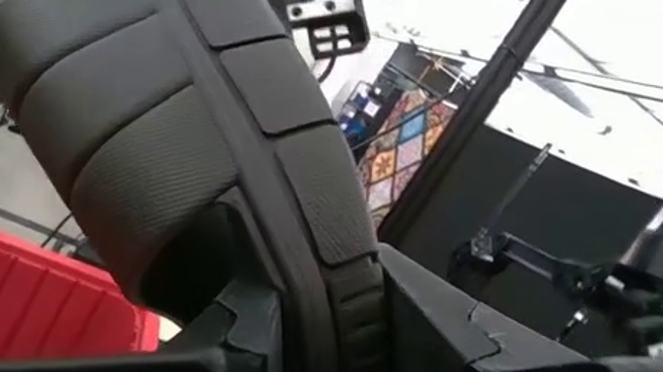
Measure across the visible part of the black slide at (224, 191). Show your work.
Real span ≈ 5.7 cm
Edges: (107, 266), (334, 122)
Span in the image = √((334 − 107)² + (266 − 122)²) = 269 px
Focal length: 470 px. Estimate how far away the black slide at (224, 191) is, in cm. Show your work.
Depth = focal length × real span / span in the image = 470 × 5.7 / 269 = 10.0 cm
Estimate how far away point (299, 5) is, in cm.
28.4
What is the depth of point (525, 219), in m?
2.951
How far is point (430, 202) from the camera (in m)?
0.698
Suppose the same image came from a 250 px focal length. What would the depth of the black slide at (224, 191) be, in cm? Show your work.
Depth = focal length × real span / span in the image = 250 × 5.7 / 269 = 5.3 cm
